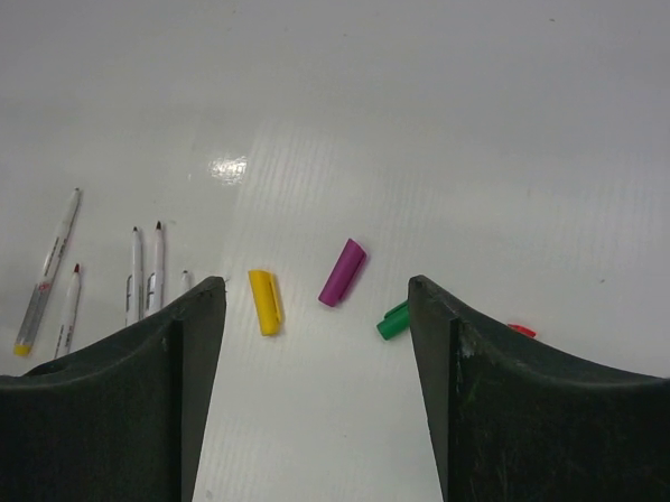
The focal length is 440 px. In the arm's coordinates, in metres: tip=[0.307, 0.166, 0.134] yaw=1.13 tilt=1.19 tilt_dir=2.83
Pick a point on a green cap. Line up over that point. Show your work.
Green cap: at (394, 323)
Spot straight below the gripper: (376, 319)
Gap right in the image ~ 0.012 m
Gap up in the image ~ -0.003 m
Image right, in the arm's axes = (cos(yaw), sin(yaw)) = (cos(1.13), sin(1.13)) = (0.427, 0.904)
Image up, in the arm's axes = (-sin(yaw), cos(yaw)) = (-0.904, 0.427)
Move = gap right * image right + gap up * image up = 0.012 * (0.427, 0.904) + (-0.003) * (-0.904, 0.427) = (0.008, 0.010) m
Target = tip + move = (0.307, 0.166) + (0.008, 0.010) = (0.315, 0.176) m
Distance to move = sqrt(0.008**2 + 0.010**2) = 0.013 m
Lined up already (within 0.02 m)? 0.013 < 0.02, so yes
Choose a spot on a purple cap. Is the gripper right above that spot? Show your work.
Purple cap: at (352, 258)
Spot straight below the gripper: (376, 319)
Gap right in the image ~ -0.012 m
Gap up in the image ~ 0.035 m
Image right, in the arm's axes = (cos(yaw), sin(yaw)) = (cos(1.13), sin(1.13)) = (0.427, 0.904)
Image up, in the arm's axes = (-sin(yaw), cos(yaw)) = (-0.904, 0.427)
Move = gap right * image right + gap up * image up = -0.012 * (0.427, 0.904) + 0.035 * (-0.904, 0.427) = (-0.037, 0.004) m
Target = tip + move = (0.307, 0.166) + (-0.037, 0.004) = (0.270, 0.170) m
Distance to move = sqrt((-0.037)**2 + 0.004**2) = 0.037 m
Lined up (within 0.02 m)? 0.037 >= 0.02, so no
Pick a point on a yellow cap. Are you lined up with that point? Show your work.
Yellow cap: at (262, 282)
Spot straight below the gripper: (376, 319)
Gap right in the image ~ -0.070 m
Gap up in the image ~ 0.024 m
Image right, in the arm's axes = (cos(yaw), sin(yaw)) = (cos(1.13), sin(1.13)) = (0.427, 0.904)
Image up, in the arm's axes = (-sin(yaw), cos(yaw)) = (-0.904, 0.427)
Move = gap right * image right + gap up * image up = -0.070 * (0.427, 0.904) + 0.024 * (-0.904, 0.427) = (-0.052, -0.053) m
Target = tip + move = (0.307, 0.166) + (-0.052, -0.053) = (0.255, 0.113) m
Distance to move = sqrt((-0.052)**2 + (-0.053)**2) = 0.074 m
Lined up (within 0.02 m)? 0.074 >= 0.02, so no
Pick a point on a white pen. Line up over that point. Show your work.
White pen: at (40, 294)
Spot straight below the gripper: (376, 319)
Gap right in the image ~ -0.248 m
Gap up in the image ~ 0.024 m
Image right, in the arm's axes = (cos(yaw), sin(yaw)) = (cos(1.13), sin(1.13)) = (0.427, 0.904)
Image up, in the arm's axes = (-sin(yaw), cos(yaw)) = (-0.904, 0.427)
Move = gap right * image right + gap up * image up = -0.248 * (0.427, 0.904) + 0.024 * (-0.904, 0.427) = (-0.128, -0.214) m
Target = tip + move = (0.307, 0.166) + (-0.128, -0.214) = (0.179, -0.048) m
Distance to move = sqrt((-0.128)**2 + (-0.214)**2) = 0.249 m
Lined up already (within 0.02 m)? 0.249 >= 0.02, so no
